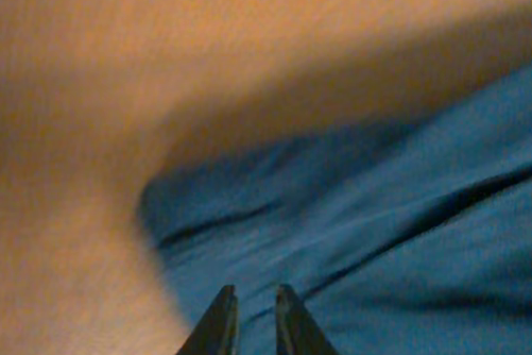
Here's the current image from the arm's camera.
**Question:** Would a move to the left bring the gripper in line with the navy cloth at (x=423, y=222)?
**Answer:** no

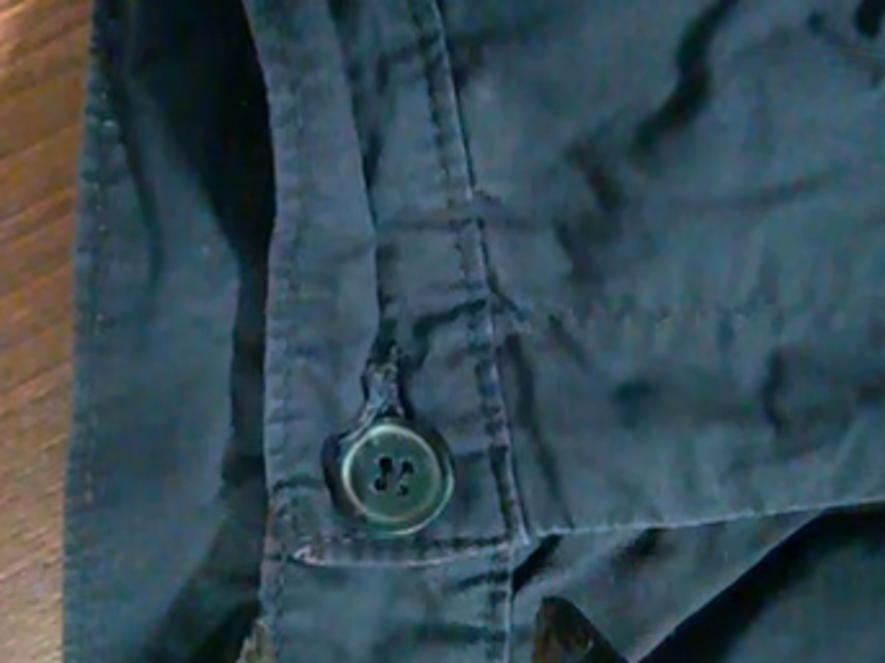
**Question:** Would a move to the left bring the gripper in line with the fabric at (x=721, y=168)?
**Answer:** no

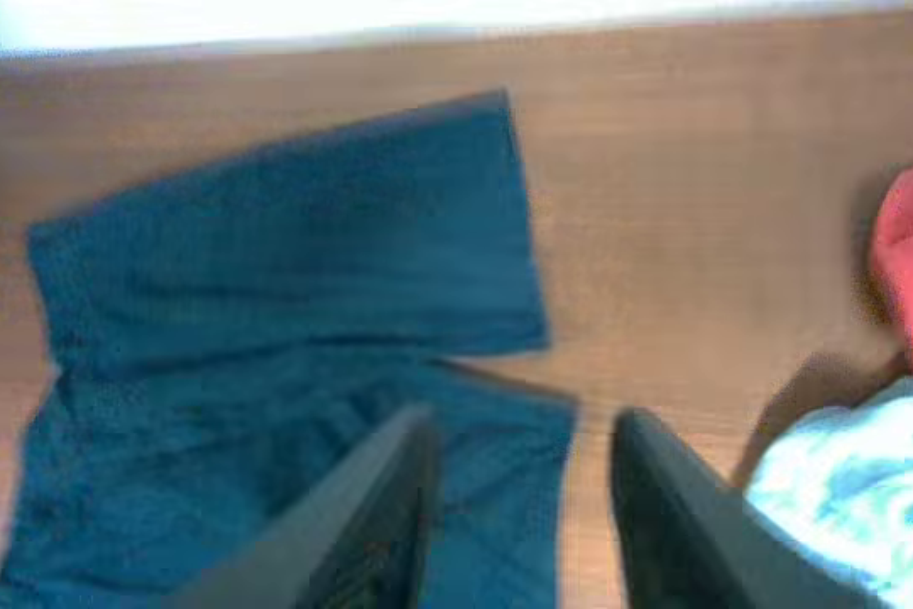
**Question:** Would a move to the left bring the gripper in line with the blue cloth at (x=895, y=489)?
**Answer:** no

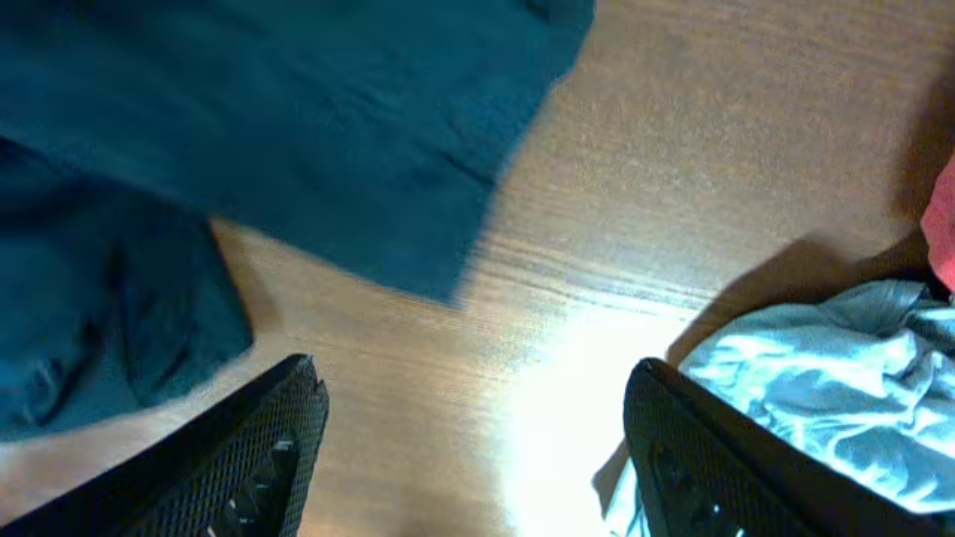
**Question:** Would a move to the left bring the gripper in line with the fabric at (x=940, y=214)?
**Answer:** no

